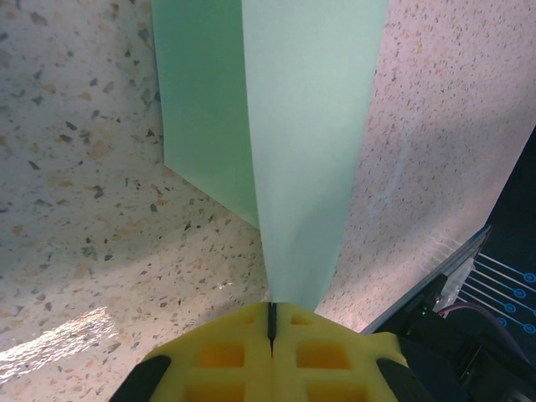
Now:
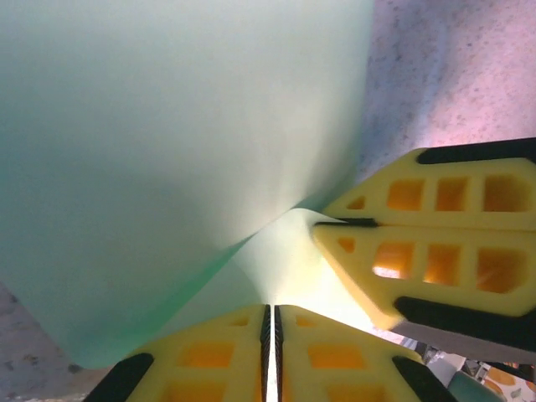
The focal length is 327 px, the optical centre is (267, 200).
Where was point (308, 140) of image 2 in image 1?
[327, 111]
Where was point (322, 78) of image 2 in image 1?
[345, 71]
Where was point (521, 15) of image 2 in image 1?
[480, 85]
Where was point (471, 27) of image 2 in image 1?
[445, 78]
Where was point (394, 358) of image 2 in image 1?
on the gripper
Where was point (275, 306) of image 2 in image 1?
on the gripper
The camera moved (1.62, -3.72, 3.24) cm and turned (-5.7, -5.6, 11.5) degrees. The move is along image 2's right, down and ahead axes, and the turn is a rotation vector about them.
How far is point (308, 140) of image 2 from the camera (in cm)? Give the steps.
In image 1: (327, 111)
Lens distortion: small
With the camera's turn undone = (327, 111) rotated by (5.7, 5.6, -11.5) degrees = (340, 59)
Shift in y = 59 − 140 = -81 px
Pixels from centre = 59 − 200 = -141 px
Depth = (focal length × move down − pixels from centre × move ahead) ÷ shift = (327 × (-3.72) − (-141) × 3.24) ÷ (-81) = (-1216.44 − (-456.84)) ÷ (-81) = -759.6 ÷ (-81) = 9.4 cm
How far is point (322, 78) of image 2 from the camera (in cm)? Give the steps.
In image 1: (345, 71)
Lens distortion: small
With the camera's turn undone = (345, 71) rotated by (5.7, 5.6, -11.5) degrees = (351, 10)
Shift in y = 10 − 78 = -68 px
Pixels from centre = 10 − 200 = -190 px
Depth = (focal length × move down − pixels from centre × move ahead) ÷ shift = (327 × (-3.72) − (-190) × 3.24) ÷ (-68) = (-1216.44 − (-615.6)) ÷ (-68) = -600.84 ÷ (-68) = 8.8 cm
